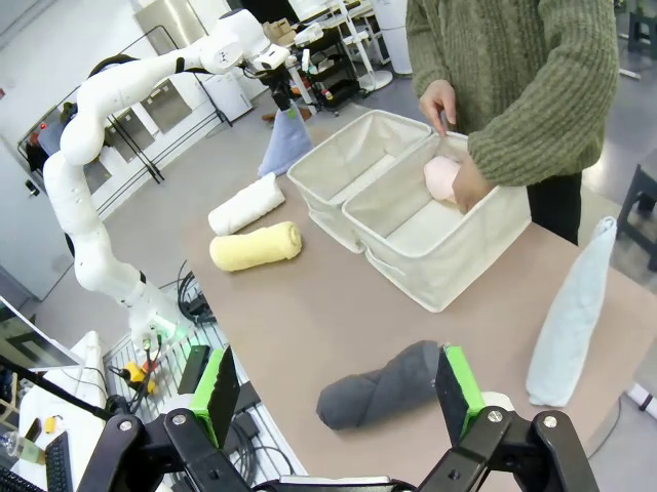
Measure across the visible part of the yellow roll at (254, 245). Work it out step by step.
Physical size ≈ 7.5 cm
Endpoints: (252, 232), (259, 264)
Size in the image = √((259 - 252)² + (264 - 232)²) = 33 px
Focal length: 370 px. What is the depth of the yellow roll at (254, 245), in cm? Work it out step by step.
Distance = focal length × physical size / size in the image = 370 × 7.5 / 33 = 84.1 cm
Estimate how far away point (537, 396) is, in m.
0.434
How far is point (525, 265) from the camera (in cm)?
59.6
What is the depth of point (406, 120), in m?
0.792
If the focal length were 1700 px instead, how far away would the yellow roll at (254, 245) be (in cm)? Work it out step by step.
Distance = focal length × physical size / size in the image = 1700 × 7.5 / 33 = 386.4 cm
